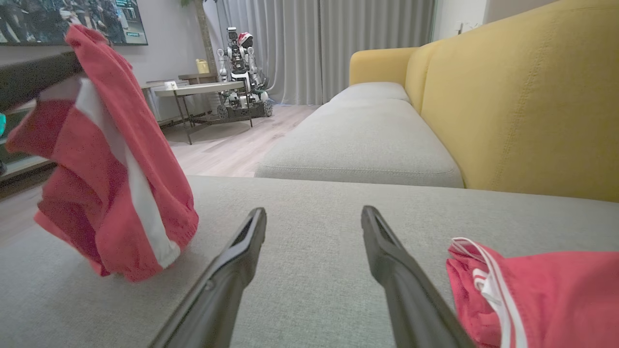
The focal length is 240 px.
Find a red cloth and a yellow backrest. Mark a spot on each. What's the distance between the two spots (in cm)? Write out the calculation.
Red cloth: pixel (117, 203), depth ~ 19.4 cm
Yellow backrest: pixel (521, 104), depth ~ 42.9 cm
Offset in the image plane ~ 57.9 cm
Depth offset = 42.9 - 19.4 = 23.5 cm
Total distance = sqrt(offset in the image plane**2 + depth offset**2) = sqrt(57.9**2 + 23.5**2) = 62.5 cm
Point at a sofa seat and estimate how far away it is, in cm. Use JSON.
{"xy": [364, 141], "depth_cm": 69.0}
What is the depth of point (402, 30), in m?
3.023
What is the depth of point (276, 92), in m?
3.865
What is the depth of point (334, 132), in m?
0.782
